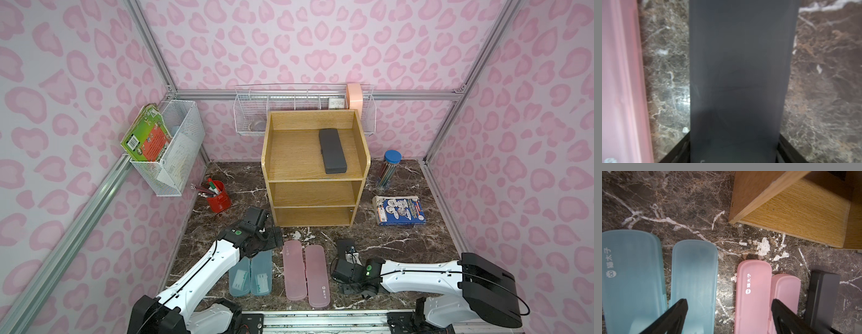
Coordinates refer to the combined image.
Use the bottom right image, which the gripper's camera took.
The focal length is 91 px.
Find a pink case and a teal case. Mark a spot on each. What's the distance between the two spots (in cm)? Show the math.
Pink case: at (753, 291), depth ≈ 18.6 cm
Teal case: at (694, 272), depth ≈ 15.7 cm
Gap in the image plane ≈ 11.7 cm
Depth gap = 18.6 - 15.7 = 2.9 cm
Distance = √(gap in the image plane² + depth gap²) = √(11.7² + 2.9²) = 12.1 cm
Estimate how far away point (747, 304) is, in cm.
18.4
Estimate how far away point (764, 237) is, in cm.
20.5
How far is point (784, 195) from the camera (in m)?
0.184
